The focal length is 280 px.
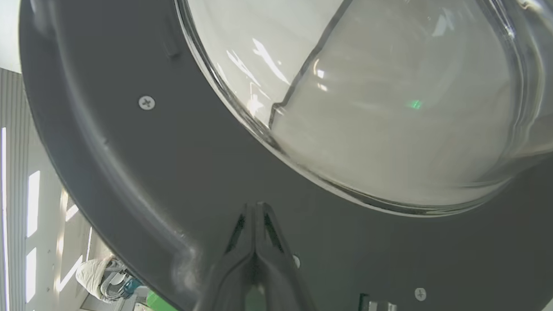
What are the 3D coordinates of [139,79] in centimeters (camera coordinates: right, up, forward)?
(-6.5, 3.7, 12.8)

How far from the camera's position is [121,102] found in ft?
0.406

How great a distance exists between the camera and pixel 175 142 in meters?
0.130

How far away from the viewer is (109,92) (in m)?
0.125

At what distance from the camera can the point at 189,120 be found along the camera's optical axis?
131 mm

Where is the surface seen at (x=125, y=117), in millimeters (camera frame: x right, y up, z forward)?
(-71, 18, 124)

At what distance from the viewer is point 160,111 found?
128 millimetres

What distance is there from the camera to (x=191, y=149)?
0.435 feet

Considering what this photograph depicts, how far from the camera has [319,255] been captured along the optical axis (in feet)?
0.460

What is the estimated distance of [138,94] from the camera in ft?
0.413

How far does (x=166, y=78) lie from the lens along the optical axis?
134mm

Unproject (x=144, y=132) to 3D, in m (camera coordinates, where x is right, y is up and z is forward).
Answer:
(-0.063, 0.011, 0.127)
